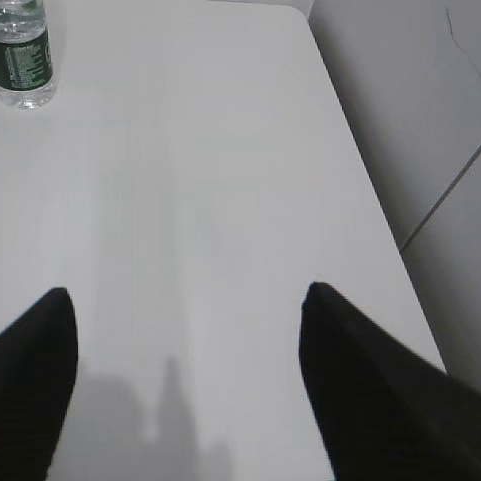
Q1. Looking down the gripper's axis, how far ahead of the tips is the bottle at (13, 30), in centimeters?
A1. 34.8 cm

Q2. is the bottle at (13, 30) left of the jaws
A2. yes

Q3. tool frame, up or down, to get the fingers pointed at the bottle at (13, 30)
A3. up

